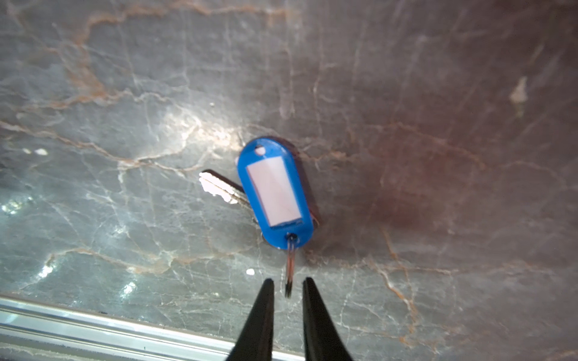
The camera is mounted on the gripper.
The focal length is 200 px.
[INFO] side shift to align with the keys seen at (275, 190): left 0.5 cm
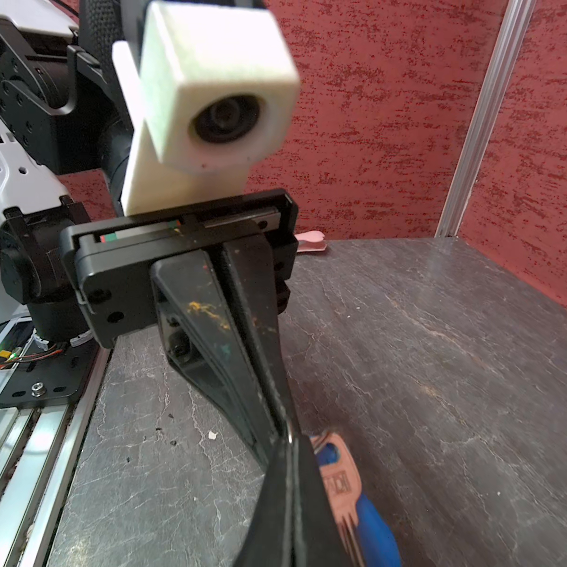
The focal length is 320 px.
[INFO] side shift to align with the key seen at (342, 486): right 1.7 cm
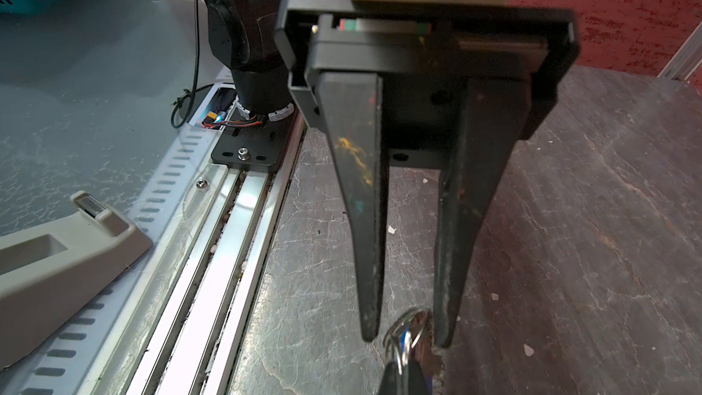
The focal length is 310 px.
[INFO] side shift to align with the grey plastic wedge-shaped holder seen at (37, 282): left 23.8 cm
